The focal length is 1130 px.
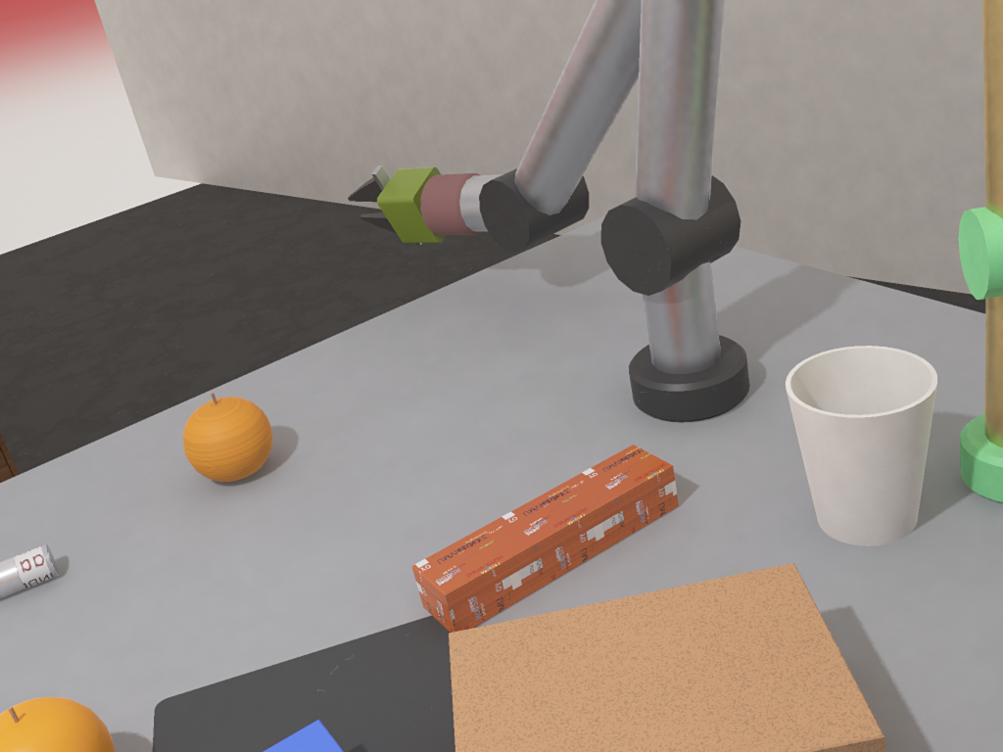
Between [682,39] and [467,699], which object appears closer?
[467,699]

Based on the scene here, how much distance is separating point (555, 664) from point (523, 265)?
0.72m

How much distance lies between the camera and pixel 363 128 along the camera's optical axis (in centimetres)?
405.8

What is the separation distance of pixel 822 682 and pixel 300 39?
3.88 m

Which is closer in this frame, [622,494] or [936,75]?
[622,494]

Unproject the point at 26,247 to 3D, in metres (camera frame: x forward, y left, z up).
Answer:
(4.649, 1.949, 0.529)

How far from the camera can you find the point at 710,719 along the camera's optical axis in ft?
1.76

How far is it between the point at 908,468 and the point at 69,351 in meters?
3.27

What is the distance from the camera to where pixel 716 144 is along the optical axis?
3.05 metres

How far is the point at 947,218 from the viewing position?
2700 mm

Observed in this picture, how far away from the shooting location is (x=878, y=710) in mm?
606

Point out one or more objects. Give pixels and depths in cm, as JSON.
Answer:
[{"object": "box", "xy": [545, 539], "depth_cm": 73.9}]

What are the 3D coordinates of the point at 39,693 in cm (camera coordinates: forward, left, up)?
(75.3, 30.7, -21.1)

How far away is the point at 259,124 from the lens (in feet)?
14.76

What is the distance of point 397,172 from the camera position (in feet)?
3.89

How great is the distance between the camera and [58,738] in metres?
0.61

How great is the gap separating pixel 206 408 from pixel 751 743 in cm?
56.5
